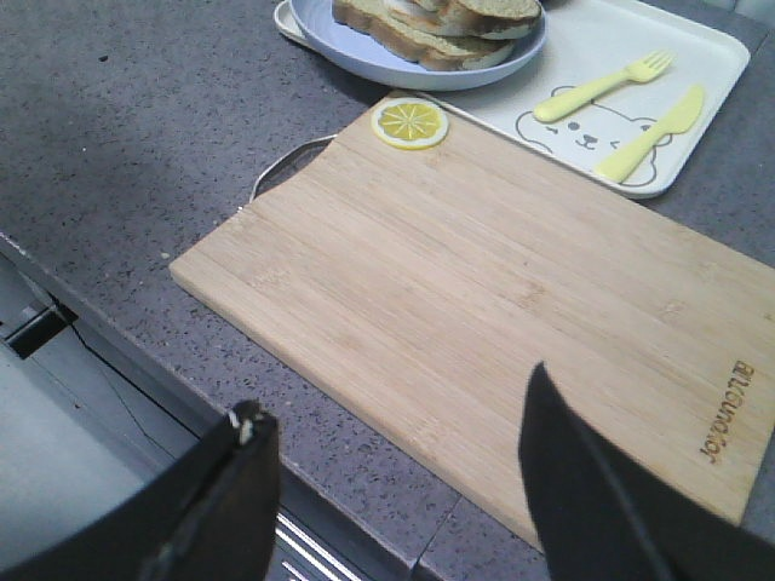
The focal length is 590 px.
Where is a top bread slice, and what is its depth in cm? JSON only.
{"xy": [506, 21], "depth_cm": 47.5}
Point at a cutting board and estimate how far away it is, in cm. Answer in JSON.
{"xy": [413, 279], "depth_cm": 36.7}
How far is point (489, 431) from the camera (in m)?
0.31
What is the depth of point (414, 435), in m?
0.31
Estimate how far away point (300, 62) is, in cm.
52.5
